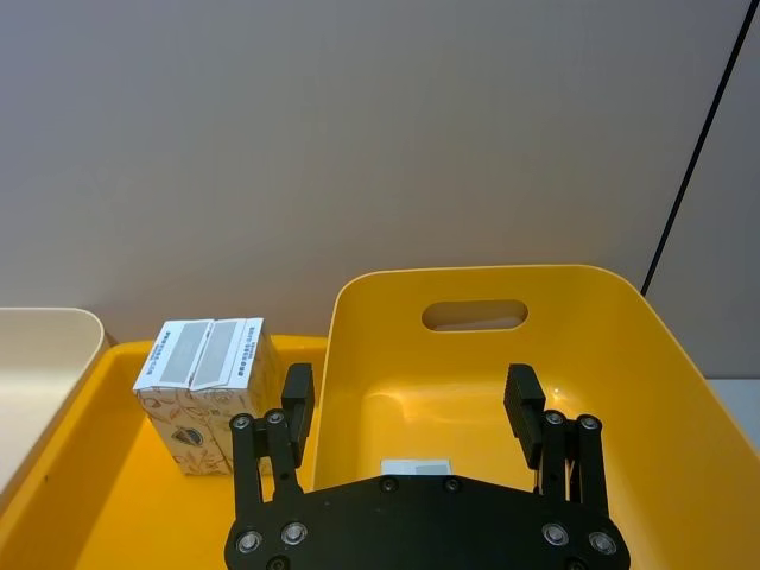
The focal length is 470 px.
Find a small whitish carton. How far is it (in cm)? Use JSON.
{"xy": [162, 386], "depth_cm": 27.6}
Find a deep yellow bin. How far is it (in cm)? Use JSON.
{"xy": [412, 391], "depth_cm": 38.9}
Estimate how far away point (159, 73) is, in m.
0.263
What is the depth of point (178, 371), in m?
0.285
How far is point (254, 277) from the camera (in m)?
0.354
